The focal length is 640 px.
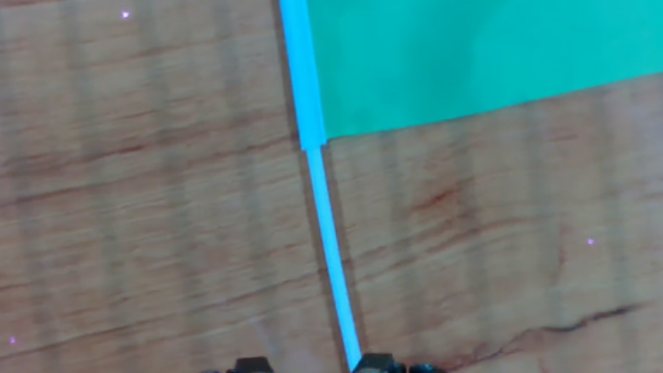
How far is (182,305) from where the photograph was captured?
13.79 inches

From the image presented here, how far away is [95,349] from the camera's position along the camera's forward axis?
0.347m

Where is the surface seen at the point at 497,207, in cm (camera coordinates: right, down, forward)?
(9.3, 1.2, 36.1)

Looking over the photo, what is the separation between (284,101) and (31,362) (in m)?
0.198

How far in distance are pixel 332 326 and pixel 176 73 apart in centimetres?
16.4

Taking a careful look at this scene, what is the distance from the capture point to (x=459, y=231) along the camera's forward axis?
0.360 metres

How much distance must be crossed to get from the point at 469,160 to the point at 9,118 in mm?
251

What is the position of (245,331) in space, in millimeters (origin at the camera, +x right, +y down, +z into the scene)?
(-48, 80, 353)

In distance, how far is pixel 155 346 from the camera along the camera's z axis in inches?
13.77

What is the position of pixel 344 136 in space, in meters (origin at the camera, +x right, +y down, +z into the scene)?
(0.007, -0.027, 0.354)

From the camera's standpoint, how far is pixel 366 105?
35.4 centimetres

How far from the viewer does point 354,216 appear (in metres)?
0.356

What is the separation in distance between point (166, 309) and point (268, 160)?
99 mm

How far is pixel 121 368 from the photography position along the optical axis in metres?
0.348

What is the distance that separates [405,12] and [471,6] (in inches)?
1.42

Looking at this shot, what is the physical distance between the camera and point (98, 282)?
1.138 ft

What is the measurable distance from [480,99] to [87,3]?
220 millimetres

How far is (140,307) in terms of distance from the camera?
349 millimetres
